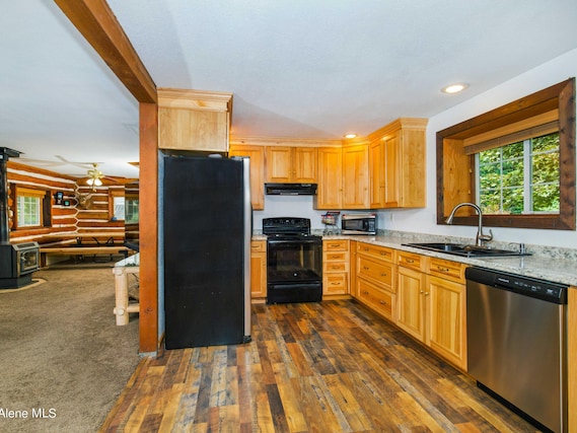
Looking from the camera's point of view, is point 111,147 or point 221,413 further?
point 111,147

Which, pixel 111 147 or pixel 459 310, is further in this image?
pixel 111 147

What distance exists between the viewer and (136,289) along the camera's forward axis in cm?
368

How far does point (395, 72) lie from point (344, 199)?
2102mm

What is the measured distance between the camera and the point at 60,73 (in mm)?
2076

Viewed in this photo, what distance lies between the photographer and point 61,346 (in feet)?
8.07

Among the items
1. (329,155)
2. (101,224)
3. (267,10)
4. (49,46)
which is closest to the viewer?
(267,10)

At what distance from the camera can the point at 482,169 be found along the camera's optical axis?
287cm

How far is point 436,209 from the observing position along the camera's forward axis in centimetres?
309

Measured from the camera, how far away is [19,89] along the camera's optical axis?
7.66ft

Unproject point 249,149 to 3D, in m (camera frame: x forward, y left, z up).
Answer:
(3.87, 0.56, 0.95)

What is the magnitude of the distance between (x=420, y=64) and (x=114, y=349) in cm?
349

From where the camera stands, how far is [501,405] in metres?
1.81

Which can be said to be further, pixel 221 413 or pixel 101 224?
pixel 101 224

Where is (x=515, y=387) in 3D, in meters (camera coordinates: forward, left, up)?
(1.70, -1.35, -1.02)

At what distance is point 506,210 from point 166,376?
3.19 metres

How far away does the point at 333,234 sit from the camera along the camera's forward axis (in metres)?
4.26

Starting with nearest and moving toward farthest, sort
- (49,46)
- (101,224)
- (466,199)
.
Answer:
(49,46), (466,199), (101,224)

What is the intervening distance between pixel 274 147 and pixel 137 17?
99.3 inches

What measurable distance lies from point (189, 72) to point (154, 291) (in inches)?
71.4

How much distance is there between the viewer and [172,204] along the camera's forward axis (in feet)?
7.86

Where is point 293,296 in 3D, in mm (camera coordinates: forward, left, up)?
(3654, -56, -1064)

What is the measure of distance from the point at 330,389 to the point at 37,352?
2572mm
